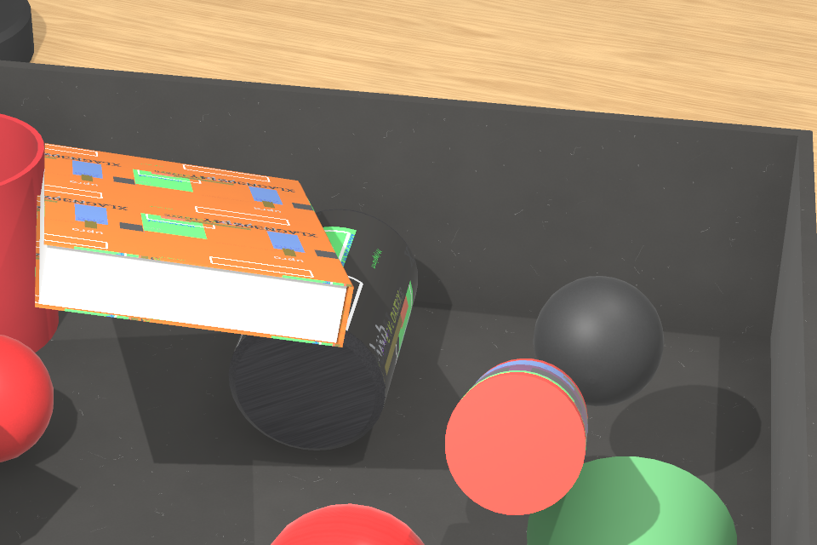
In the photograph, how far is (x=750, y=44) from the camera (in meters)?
1.350

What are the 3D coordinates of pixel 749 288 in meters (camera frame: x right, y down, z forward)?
(0.175, 0.008, 1.021)

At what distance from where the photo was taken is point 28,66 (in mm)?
1022

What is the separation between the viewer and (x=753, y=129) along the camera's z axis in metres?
0.978

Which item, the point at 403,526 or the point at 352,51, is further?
the point at 352,51

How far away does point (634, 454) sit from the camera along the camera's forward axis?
3.096 ft

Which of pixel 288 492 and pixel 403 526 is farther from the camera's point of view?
pixel 288 492

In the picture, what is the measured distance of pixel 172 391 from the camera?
0.981 metres

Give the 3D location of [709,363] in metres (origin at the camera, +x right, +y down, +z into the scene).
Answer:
(0.153, 0.046, 1.011)

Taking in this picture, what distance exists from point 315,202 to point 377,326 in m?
0.131

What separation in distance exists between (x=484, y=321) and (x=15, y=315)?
0.241 m

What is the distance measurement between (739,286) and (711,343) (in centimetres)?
3.3

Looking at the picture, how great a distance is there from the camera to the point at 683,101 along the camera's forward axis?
4.177 ft

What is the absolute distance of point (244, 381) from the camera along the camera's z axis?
36.28 inches

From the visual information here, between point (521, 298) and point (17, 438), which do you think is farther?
point (521, 298)

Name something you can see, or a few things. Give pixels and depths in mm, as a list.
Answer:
- bottle (518, 437): 725 mm
- book (185, 248): 816 mm

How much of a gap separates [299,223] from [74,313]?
19.6 centimetres

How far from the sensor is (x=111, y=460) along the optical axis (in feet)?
3.056
